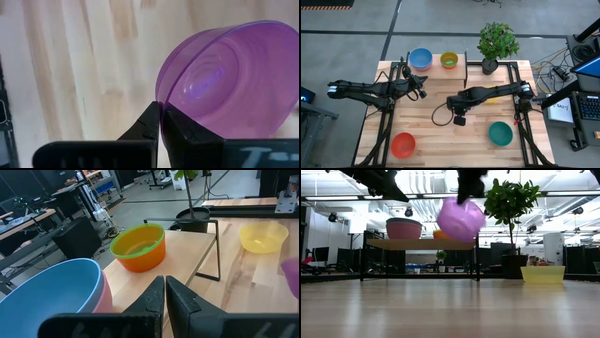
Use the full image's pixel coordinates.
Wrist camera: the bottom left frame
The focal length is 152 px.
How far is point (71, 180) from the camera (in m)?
3.014
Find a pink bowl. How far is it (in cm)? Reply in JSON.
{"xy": [107, 298], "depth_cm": 19.5}
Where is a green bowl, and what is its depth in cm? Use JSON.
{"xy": [136, 240], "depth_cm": 36.7}
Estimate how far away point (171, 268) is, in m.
0.290
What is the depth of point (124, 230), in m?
3.014
